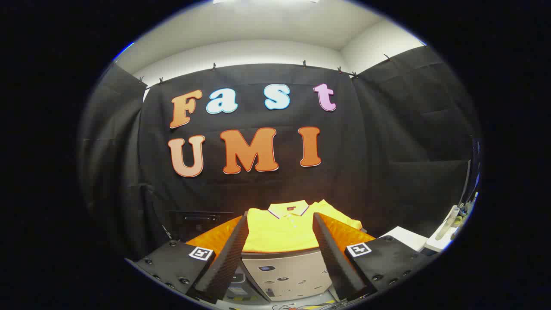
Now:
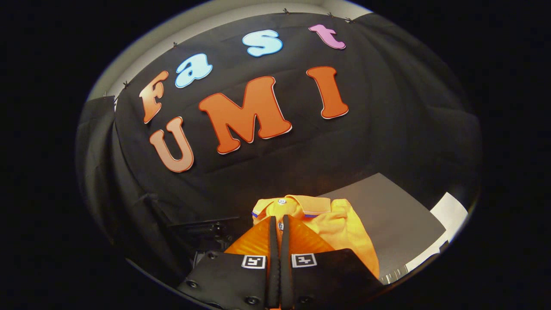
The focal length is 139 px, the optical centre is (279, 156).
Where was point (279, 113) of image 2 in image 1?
[272, 156]
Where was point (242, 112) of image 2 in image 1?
[249, 149]
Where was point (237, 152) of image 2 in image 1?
[236, 175]
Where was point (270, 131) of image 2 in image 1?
[263, 167]
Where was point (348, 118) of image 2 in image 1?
[319, 167]
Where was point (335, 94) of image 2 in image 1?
[313, 149]
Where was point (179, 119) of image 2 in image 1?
[202, 137]
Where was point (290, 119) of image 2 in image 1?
[278, 162]
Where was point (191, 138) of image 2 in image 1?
[206, 155]
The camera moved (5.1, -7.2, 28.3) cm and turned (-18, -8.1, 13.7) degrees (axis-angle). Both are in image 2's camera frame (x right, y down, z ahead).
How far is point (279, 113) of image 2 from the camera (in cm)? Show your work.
Match in image 1: (272, 156)
Lens distortion: too large to triangulate
Depth ≈ 61.4 cm
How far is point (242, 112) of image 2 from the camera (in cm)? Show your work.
Match in image 1: (249, 149)
Lens distortion: too large to triangulate
Depth ≈ 59.8 cm
